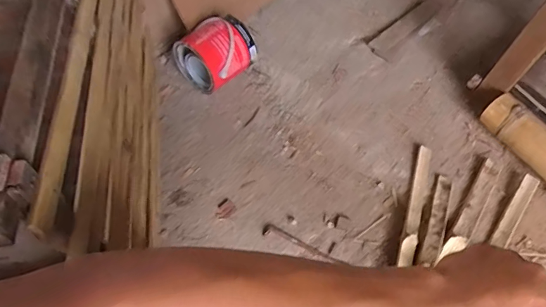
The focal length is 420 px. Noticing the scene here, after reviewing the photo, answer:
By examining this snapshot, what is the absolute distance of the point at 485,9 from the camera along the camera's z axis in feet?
4.445

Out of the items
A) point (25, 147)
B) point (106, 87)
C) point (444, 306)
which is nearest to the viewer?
point (444, 306)

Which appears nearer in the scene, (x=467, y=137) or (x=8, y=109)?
(x=8, y=109)

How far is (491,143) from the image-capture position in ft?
3.374

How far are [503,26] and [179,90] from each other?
40.49 inches

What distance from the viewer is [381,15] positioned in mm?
1300

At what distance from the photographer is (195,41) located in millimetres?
1060

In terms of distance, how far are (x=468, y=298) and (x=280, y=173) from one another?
73.1 centimetres

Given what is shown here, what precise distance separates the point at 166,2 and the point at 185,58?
257 mm

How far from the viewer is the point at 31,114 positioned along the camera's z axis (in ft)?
1.326

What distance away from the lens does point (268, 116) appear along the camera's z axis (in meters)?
1.110

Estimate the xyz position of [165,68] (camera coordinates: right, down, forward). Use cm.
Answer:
(-29.7, -23.5, 117.5)

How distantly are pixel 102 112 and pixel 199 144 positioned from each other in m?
0.503

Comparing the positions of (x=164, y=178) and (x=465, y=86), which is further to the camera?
(x=465, y=86)

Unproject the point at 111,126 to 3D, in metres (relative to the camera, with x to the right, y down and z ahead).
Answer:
(-0.217, -0.036, 0.578)

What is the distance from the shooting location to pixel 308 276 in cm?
30.1

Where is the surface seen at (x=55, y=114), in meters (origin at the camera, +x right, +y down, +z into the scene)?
(-0.211, -0.038, 0.420)

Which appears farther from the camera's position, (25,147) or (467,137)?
(467,137)

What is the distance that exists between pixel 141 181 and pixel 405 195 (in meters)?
0.579

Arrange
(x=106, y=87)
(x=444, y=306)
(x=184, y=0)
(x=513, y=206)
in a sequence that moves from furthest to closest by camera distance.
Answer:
(x=184, y=0)
(x=513, y=206)
(x=106, y=87)
(x=444, y=306)

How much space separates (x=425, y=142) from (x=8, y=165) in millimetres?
898

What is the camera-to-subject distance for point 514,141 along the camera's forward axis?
975 millimetres

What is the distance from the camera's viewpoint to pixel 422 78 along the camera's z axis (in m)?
1.157
